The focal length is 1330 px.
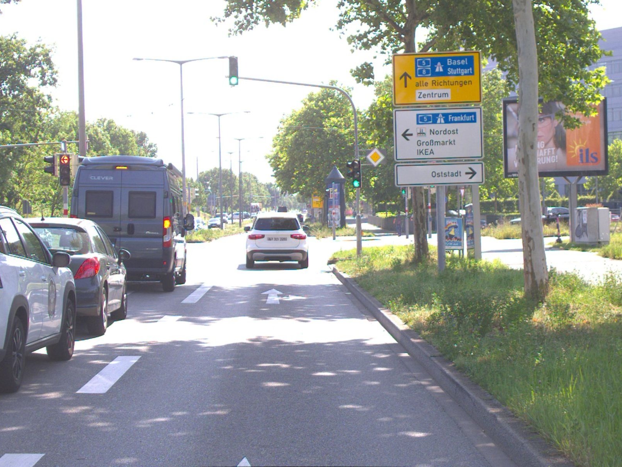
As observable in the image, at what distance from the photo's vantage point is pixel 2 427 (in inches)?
374

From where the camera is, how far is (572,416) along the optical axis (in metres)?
8.17

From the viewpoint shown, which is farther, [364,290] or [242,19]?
[242,19]

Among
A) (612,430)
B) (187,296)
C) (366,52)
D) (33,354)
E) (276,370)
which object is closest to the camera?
(612,430)

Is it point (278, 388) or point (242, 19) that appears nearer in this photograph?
point (278, 388)

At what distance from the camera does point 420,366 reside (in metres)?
13.8

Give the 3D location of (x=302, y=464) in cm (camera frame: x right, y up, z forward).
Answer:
(-5, -142, 825)

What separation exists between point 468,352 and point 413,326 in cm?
425

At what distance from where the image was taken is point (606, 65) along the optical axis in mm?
28475

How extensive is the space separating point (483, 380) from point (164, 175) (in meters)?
16.0

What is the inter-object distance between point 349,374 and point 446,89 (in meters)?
17.1

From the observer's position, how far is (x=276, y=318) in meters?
19.8

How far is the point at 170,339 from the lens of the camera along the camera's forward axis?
16.2 metres

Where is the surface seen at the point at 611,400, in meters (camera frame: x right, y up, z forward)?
(1.81, -1.00, 8.05)

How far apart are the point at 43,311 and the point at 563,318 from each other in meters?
6.42

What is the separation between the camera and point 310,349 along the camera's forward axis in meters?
15.3

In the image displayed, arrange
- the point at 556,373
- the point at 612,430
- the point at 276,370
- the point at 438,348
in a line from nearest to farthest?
the point at 612,430 < the point at 556,373 < the point at 276,370 < the point at 438,348

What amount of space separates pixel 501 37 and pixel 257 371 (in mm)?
19443

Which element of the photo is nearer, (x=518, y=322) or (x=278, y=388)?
(x=278, y=388)

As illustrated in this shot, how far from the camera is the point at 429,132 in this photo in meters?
29.4

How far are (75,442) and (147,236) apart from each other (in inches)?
685

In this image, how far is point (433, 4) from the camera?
34.0 meters

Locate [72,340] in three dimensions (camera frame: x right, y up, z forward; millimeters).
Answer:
(-2437, -1083, 13603)
